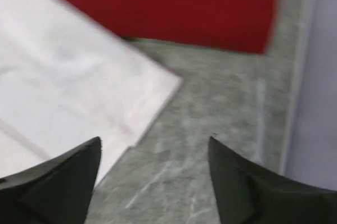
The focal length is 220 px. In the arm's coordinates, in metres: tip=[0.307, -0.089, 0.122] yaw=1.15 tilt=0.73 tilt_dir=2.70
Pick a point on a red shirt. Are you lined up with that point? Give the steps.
Red shirt: pixel (174, 11)
Going straight down, the gripper lands at: (156, 118)
Gap right in the picture: about 0.018 m
Gap up in the picture: about 0.109 m
Picture right, in the arm's axes = (cos(yaw), sin(yaw)) = (cos(1.15), sin(1.15)) = (0.408, 0.913)
Picture up, in the arm's axes = (-sin(yaw), cos(yaw)) = (-0.913, 0.408)
Move = gap right * picture right + gap up * picture up = 0.018 * (0.408, 0.913) + 0.109 * (-0.913, 0.408) = (-0.092, 0.061) m
Goal = tip + move = (0.307, -0.089) + (-0.092, 0.061) = (0.215, -0.028) m
Length of the move = sqrt((-0.092)^2 + 0.061^2) = 0.110 m
Lined up (within 0.02 m)? 0.110 >= 0.02, so no
